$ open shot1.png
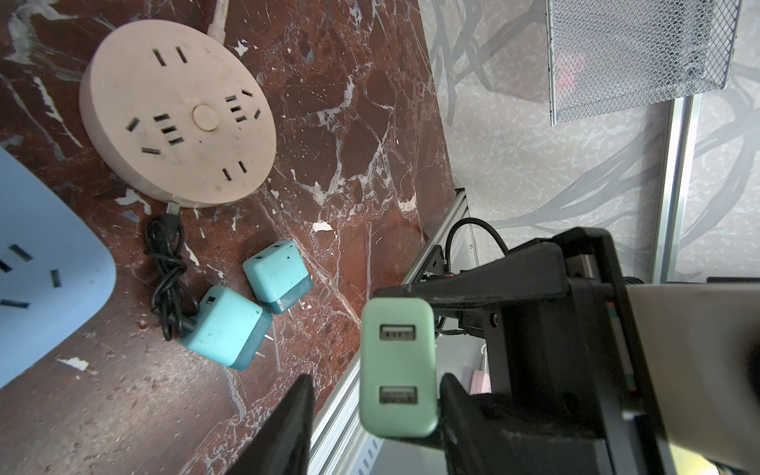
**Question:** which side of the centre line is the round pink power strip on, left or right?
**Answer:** left

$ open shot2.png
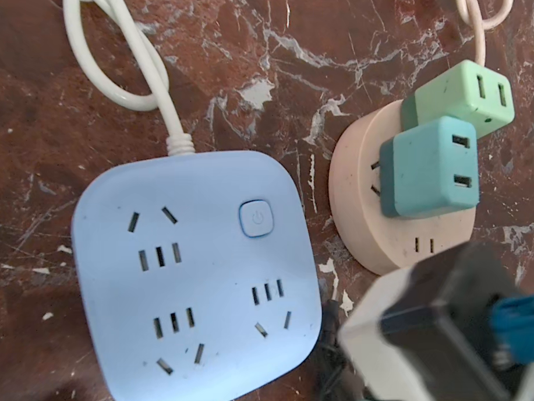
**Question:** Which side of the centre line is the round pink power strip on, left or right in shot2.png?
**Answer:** right

